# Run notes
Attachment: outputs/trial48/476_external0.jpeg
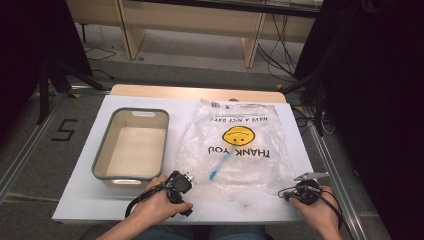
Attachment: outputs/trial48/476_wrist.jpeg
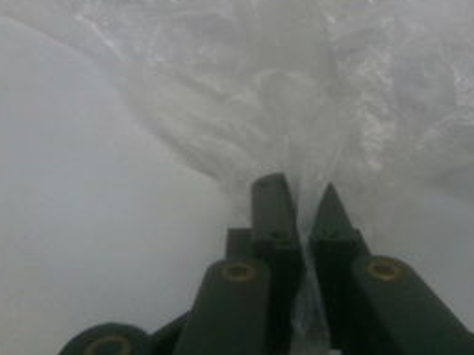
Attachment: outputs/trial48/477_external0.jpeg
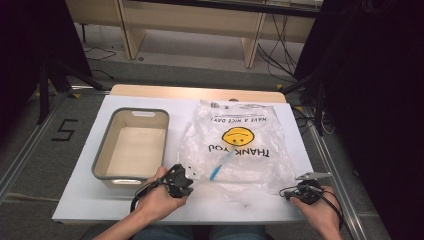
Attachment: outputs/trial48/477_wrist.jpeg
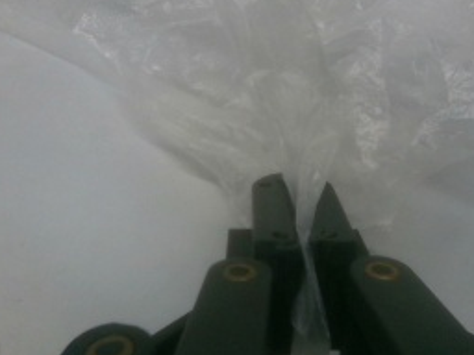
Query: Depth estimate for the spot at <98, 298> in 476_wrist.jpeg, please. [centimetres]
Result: about 13.2cm
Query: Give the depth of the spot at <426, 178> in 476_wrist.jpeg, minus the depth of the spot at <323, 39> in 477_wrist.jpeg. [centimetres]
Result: -2.7cm
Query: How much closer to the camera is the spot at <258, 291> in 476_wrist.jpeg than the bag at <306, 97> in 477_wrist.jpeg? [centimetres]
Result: 6.3cm
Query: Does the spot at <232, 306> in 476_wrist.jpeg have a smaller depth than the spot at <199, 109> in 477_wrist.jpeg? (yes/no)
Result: yes
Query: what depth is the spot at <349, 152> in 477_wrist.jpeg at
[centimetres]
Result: about 11.6cm
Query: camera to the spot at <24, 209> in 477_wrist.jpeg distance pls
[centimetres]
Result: about 14.2cm
